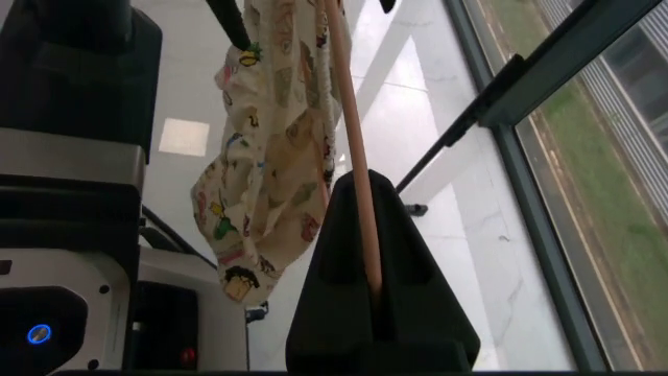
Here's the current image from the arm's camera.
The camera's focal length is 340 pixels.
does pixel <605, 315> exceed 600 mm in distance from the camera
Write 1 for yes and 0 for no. 1
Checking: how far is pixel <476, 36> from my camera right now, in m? Approximately 1.988 m.
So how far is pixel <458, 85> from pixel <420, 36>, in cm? Approximately 41.4 cm.
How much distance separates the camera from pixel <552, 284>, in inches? Approximately 54.4 in.
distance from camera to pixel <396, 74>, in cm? Approximately 181.9 cm.
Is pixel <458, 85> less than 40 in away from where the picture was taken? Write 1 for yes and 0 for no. 0
